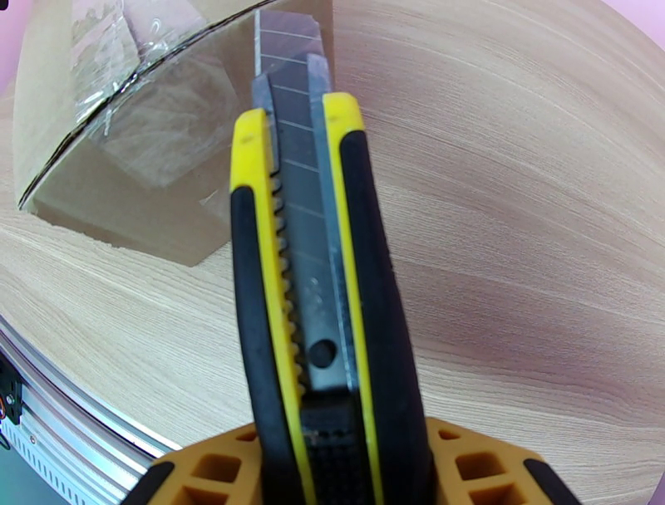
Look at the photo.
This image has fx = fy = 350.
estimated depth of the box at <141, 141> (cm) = 9.6
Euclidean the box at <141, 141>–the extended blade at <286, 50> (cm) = 5.8
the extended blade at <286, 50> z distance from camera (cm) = 7.7
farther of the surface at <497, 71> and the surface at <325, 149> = surface at <497, 71>
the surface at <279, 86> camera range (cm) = 7.4
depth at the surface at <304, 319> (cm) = 6.5
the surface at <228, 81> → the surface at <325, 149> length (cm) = 6.0
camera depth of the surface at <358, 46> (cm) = 26.2
